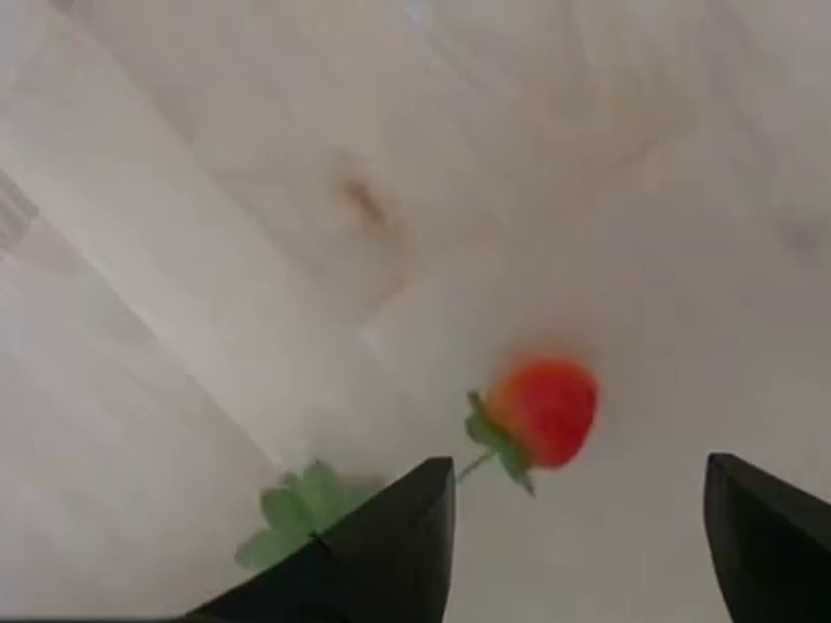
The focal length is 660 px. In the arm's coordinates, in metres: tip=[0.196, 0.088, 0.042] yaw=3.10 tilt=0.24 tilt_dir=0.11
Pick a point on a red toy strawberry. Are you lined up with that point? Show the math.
Red toy strawberry: at (532, 424)
Spot straight below the gripper: (608, 367)
Error right in the picture ≈ -0.017 m
Error up in the picture ≈ -0.016 m
Picture right, in the arm's axes = (cos(yaw), sin(yaw)) = (cos(3.10), sin(3.10)) = (-0.999, 0.042)
Picture up, in the arm's axes = (-sin(yaw), cos(yaw)) = (-0.042, -0.999)
Move = error right * picture right + error up * picture up = -0.017 * (-0.999, 0.042) + (-0.016) * (-0.042, -0.999) = (0.018, 0.015) m
Target = tip + move = (0.196, 0.088) + (0.018, 0.015) = (0.214, 0.103) m
Distance to move = sqrt(0.018^2 + 0.015^2) = 0.023 m
Lined up (within 0.02 m)? 0.023 >= 0.02, so no
